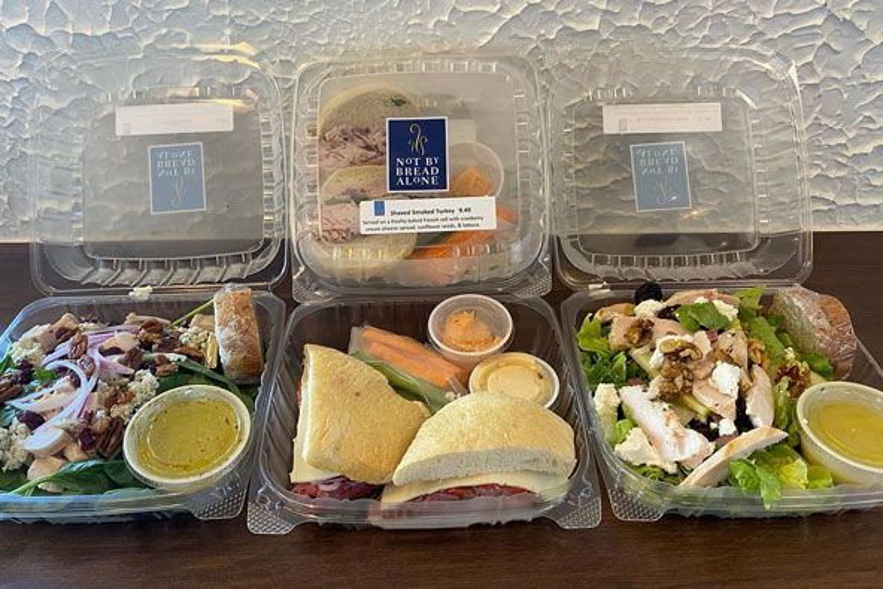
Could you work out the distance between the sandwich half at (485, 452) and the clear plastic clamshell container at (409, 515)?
6.1 cm
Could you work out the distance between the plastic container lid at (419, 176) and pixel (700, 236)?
23.2 cm
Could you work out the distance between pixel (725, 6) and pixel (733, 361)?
27.0 cm
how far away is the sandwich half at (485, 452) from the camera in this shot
73.7 cm
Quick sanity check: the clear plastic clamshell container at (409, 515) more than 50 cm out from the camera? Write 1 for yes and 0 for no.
1
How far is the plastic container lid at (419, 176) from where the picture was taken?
87.0 cm
